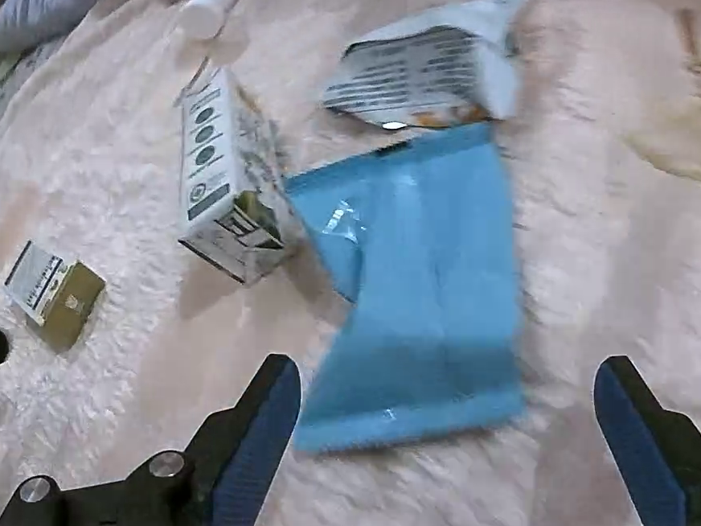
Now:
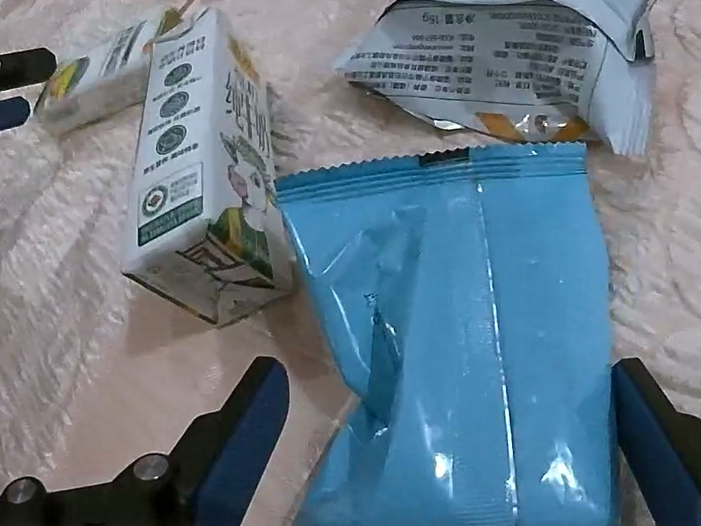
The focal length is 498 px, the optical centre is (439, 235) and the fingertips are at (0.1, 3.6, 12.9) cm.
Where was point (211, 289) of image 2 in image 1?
[239, 252]
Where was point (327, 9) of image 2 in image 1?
[311, 60]
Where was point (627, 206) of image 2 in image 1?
[516, 154]
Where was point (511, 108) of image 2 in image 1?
[435, 106]
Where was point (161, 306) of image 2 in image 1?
[205, 269]
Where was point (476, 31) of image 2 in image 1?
[406, 57]
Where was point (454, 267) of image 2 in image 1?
[405, 215]
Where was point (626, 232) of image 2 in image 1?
[518, 171]
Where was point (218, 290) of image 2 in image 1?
[244, 253]
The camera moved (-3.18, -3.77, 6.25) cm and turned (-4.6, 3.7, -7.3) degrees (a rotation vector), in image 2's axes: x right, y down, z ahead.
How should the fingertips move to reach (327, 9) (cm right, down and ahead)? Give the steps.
Match in image 1: (311, 60)
Lens distortion: significant, but it mostly cancels in the depth
Without the rotation = (311, 60) rotated by (4.6, -3.7, 7.3) degrees = (298, -8)
Shift in x = 298 - 327 = -29 px
Pixels from centre = 298 - 439 = -141 px
Depth = (focal length * move right - pixels from centre * move ahead) / shift = (498 * (-3.18) - (-141) * 6.25) / (-29) = (-1583.64 - (-881.25)) / (-29) = -702.39 / (-29) = 24.2 cm
Right of the camera: about -6.0 cm
Down from the camera: about -12.2 cm
Offset = (right, down, depth) - fingertips = (-6.0, -12.2, 24.2) - (0.1, 3.6, 12.9) = (-6.1, -15.8, 11.3) cm
Would closing now pinch that exact spot? no
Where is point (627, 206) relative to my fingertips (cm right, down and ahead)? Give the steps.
Match in image 1: (516, 154)
Lens distortion: small
Without the rotation = (516, 154) rotated by (4.6, -3.7, 7.3) degrees = (497, 122)
Shift in x = 497 - 627 = -130 px
Pixels from centre = 497 - 439 = 58 px
Depth = (focal length * move right - pixels from centre * move ahead) / shift = (498 * (-3.18) - 58 * 6.25) / (-130) = (-1583.64 - 362.5) / (-130) = -1946.14 / (-130) = 15.0 cm
Right of the camera: about 5.9 cm
Down from the camera: about -0.9 cm
Offset = (right, down, depth) - fingertips = (5.9, -0.9, 15.0) - (0.1, 3.6, 12.9) = (5.8, -4.5, 2.1) cm
Would closing now pinch that exact spot? no
